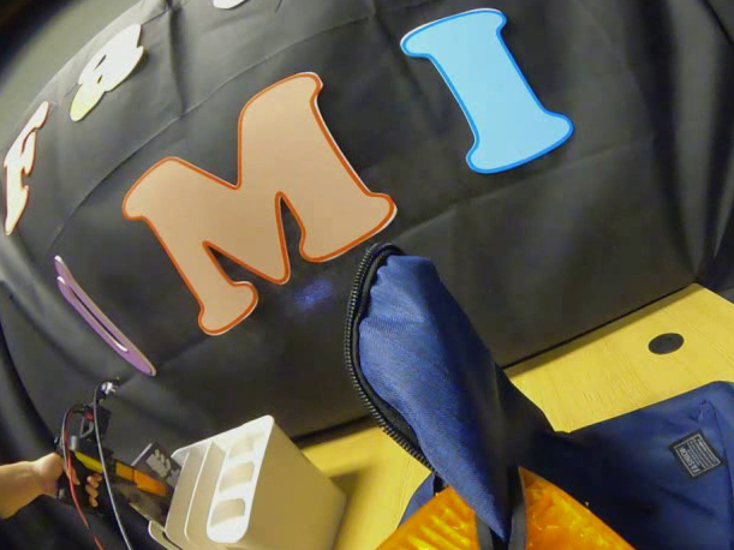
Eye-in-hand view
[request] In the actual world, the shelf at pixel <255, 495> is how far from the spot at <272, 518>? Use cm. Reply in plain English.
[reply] 3.9 cm
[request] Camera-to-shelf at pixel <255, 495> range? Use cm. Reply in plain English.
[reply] 38.3 cm or so.
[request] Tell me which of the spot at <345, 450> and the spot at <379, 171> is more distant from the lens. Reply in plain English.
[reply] The more distant is the spot at <345, 450>.
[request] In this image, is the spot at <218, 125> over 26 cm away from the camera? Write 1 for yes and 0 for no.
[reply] 1
